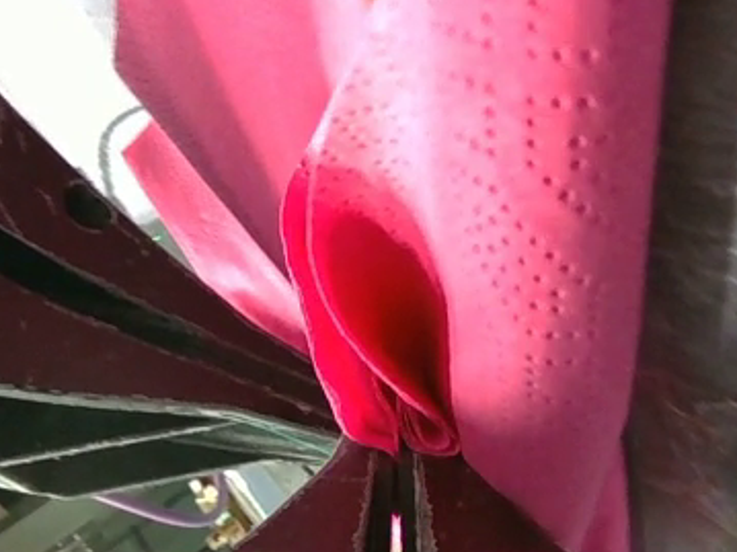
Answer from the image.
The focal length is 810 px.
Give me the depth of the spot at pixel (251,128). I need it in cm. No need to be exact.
13 cm
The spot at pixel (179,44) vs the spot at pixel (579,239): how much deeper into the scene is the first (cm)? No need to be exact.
6 cm
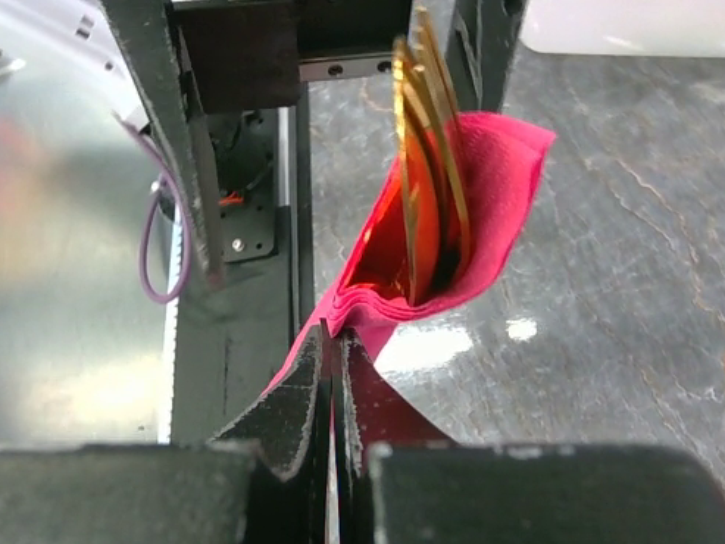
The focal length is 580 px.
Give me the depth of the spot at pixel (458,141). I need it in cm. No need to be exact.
13 cm
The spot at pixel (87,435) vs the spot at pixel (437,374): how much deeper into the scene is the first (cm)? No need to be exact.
7 cm
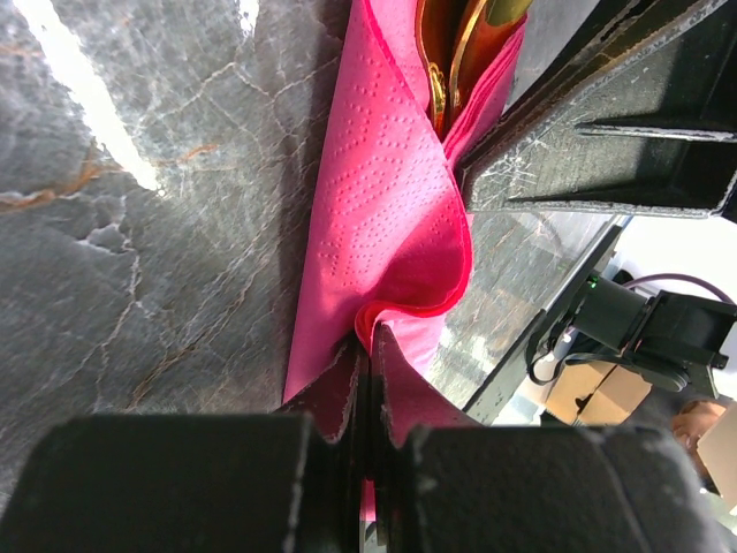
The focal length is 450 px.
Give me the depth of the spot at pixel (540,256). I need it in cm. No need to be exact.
31 cm
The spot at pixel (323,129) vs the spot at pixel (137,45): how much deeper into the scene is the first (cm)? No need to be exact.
4 cm
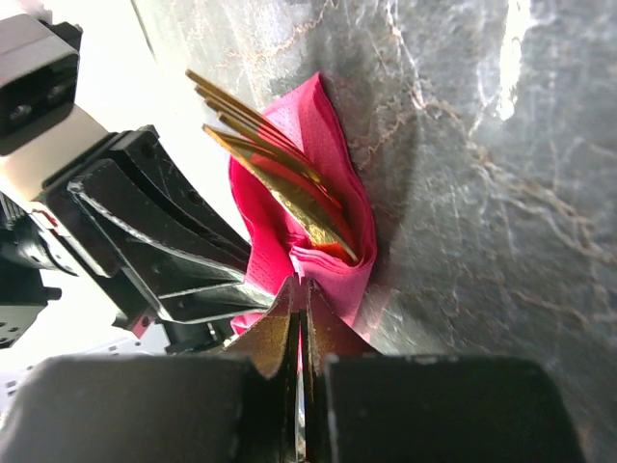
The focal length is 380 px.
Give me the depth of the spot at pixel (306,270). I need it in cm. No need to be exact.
14 cm
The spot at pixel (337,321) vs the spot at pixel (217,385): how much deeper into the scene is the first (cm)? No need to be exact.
6 cm
